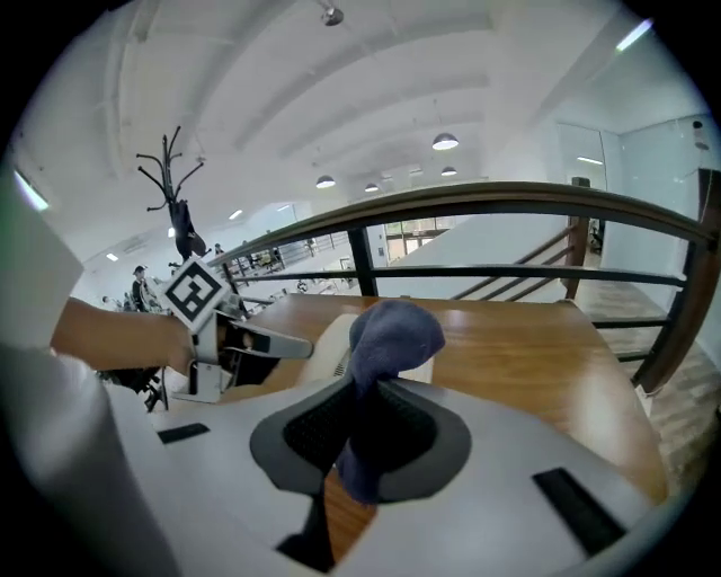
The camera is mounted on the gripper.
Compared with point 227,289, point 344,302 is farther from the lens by 16.1 inches.
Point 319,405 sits 2.8 inches from the camera.
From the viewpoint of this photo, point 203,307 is 5.7 inches away.
